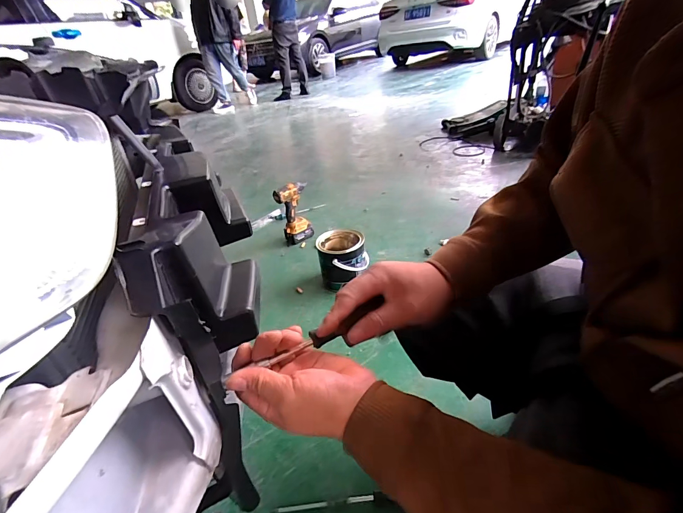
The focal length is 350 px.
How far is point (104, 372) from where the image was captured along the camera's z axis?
25.2 cm

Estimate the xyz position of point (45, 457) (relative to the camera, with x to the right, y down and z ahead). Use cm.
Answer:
(-17.1, 11.6, 20.2)

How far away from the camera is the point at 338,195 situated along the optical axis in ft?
5.91

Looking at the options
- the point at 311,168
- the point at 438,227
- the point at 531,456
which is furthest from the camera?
the point at 311,168

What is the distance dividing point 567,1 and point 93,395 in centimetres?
214.4

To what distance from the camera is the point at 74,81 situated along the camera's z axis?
1.102 ft

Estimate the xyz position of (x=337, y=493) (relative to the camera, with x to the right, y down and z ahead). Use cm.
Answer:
(-0.7, 44.0, 64.9)

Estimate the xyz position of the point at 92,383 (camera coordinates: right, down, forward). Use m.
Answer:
(-0.175, 0.089, 0.245)

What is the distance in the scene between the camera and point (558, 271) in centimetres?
50.0

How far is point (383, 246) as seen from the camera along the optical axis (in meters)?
1.34

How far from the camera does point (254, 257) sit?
4.441 ft

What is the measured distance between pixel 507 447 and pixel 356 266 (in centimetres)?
84.2

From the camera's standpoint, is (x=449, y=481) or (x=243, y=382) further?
(x=243, y=382)

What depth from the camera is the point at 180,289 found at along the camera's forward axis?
1.212 feet

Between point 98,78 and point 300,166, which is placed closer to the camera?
point 98,78

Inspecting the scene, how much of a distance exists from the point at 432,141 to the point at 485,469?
2.27m

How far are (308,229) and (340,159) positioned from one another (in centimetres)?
101.2

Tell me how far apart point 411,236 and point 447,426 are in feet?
3.65

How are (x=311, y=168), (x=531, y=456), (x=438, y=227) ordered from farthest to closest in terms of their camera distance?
(x=311, y=168) > (x=438, y=227) > (x=531, y=456)

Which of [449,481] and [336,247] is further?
[336,247]

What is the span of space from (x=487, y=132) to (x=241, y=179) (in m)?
1.57

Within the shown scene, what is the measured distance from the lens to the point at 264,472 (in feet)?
2.34

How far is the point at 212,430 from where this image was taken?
31.3 centimetres
